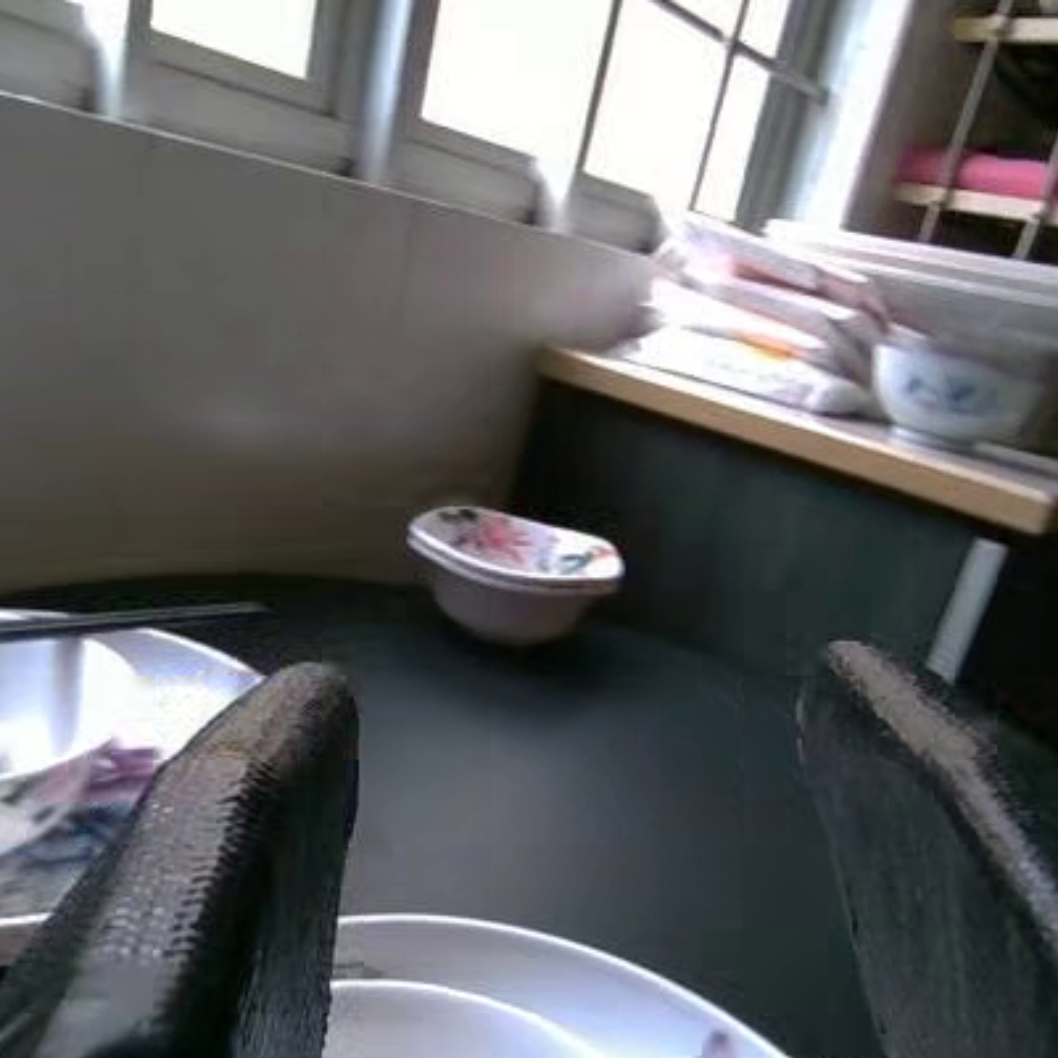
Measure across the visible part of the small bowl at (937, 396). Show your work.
Actual size ≈ 10.1 cm
Edges: (874, 380), (1028, 419)
Size in the image = sqrt((1028 - 874)^2 + (419 - 380)^2) = 159 px
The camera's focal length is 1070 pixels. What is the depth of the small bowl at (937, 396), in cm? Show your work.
Depth = focal length * actual size / size in the image = 1070 * 10.1 / 159 = 68.0 cm
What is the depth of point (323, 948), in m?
0.085
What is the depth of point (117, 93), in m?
0.577
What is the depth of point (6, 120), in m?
0.489
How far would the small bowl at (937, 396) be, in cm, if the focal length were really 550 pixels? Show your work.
Depth = focal length * actual size / size in the image = 550 * 10.1 / 159 = 34.9 cm
